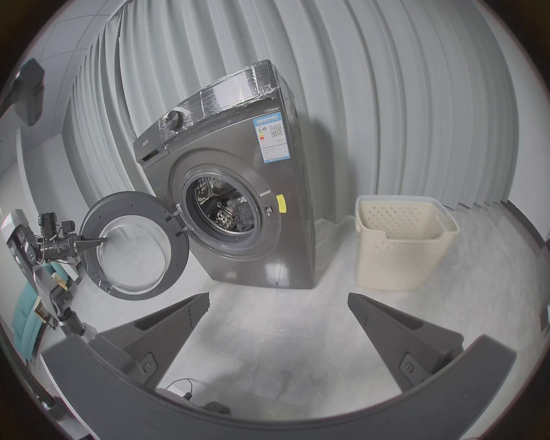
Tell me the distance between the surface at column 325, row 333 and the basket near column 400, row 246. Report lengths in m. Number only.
0.427
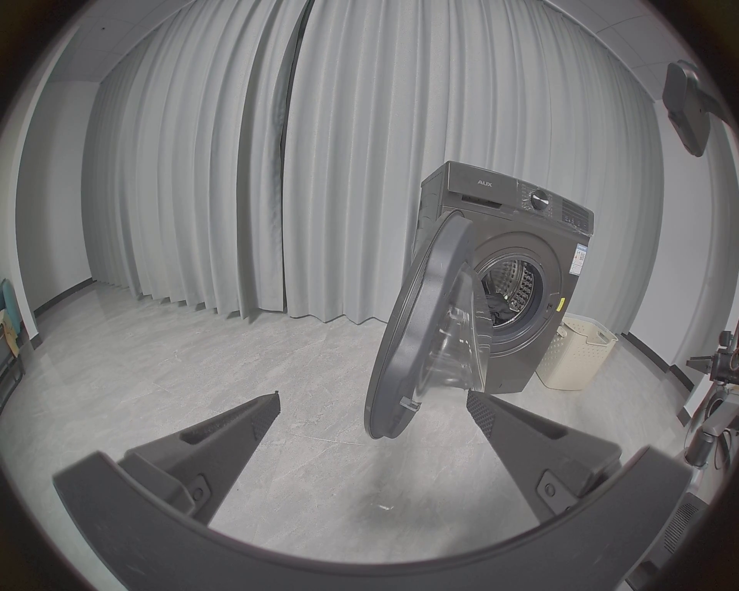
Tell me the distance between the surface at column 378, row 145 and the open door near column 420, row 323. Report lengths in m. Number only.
0.994
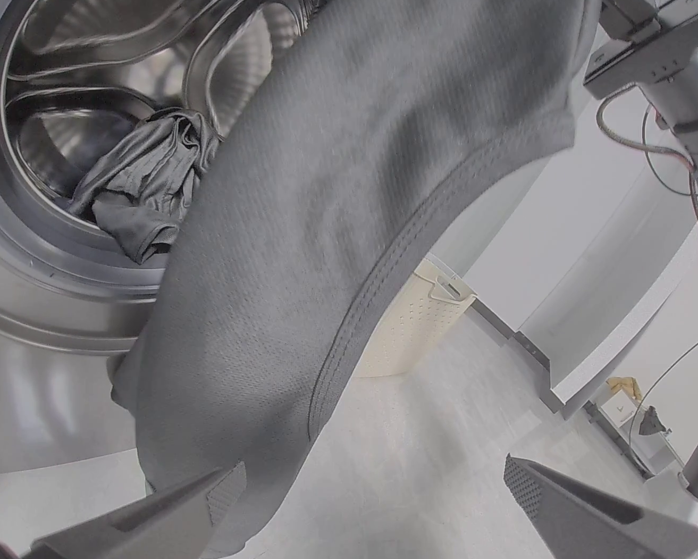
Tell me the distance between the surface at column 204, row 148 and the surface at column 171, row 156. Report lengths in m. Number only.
0.040
